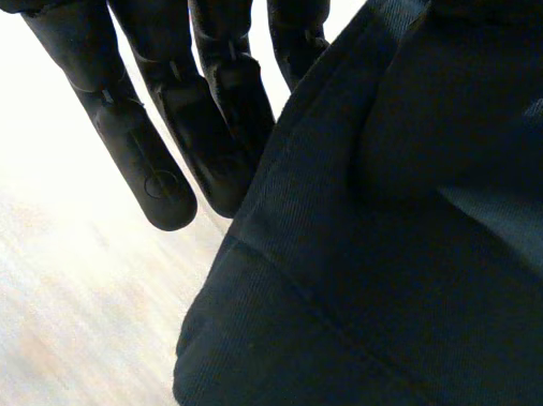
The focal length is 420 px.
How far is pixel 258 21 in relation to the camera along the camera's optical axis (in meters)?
0.71

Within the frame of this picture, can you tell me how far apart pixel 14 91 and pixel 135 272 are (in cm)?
29.0

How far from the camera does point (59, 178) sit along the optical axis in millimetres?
520

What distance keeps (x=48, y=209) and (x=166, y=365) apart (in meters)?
0.23

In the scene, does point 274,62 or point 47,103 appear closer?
point 47,103

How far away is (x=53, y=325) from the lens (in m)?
0.45

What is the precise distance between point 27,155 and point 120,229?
0.486 feet

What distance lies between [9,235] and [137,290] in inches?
6.16

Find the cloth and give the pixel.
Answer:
[421,229]

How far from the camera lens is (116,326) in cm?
46.3

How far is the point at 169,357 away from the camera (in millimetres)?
462

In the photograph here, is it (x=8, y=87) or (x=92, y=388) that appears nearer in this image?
(x=92, y=388)

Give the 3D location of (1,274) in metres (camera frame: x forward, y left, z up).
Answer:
(0.459, 0.294, -0.078)

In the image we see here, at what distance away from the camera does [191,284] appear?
50.2 centimetres

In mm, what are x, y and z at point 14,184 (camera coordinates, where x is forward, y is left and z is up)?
(504, 304, 21)

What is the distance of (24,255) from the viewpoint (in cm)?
47.3

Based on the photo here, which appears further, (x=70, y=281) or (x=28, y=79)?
(x=28, y=79)

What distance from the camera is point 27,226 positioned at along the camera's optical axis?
1.597ft
